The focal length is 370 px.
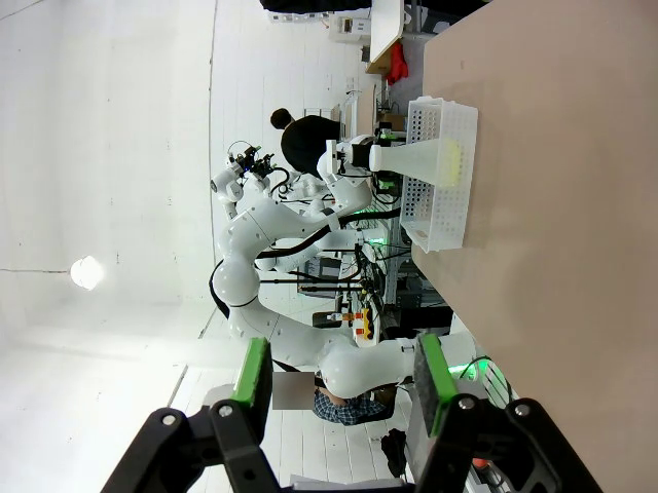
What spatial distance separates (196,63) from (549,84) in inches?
168.23

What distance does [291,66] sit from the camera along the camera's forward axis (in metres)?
3.959

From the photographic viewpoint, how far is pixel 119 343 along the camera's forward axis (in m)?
3.916

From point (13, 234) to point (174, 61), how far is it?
3086 mm

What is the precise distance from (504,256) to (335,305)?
3.711 meters

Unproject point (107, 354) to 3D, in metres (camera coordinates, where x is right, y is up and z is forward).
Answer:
(-2.591, -1.190, 3.692)

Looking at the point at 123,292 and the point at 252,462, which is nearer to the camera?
the point at 252,462

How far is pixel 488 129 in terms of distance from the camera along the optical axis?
566mm

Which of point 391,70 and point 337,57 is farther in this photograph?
point 337,57

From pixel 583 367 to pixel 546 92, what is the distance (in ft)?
1.121

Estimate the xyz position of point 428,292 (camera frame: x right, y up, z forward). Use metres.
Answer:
(0.588, -0.237, 2.180)

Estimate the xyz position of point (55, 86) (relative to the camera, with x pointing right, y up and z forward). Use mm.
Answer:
(-3373, 2036, 3345)

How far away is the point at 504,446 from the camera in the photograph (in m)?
0.092

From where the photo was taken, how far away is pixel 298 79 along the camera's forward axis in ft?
13.223

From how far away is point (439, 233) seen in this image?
67.3cm

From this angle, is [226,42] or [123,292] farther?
[123,292]

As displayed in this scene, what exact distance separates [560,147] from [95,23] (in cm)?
498.3

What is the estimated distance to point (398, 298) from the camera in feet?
6.888

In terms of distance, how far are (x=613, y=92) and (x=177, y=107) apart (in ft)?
14.391

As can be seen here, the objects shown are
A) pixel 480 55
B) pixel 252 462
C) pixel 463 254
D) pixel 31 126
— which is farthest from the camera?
pixel 31 126

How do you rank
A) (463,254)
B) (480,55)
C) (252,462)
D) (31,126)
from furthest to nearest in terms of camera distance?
(31,126) → (463,254) → (480,55) → (252,462)

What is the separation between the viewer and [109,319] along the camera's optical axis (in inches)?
169.53

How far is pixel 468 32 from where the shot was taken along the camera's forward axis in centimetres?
59.4
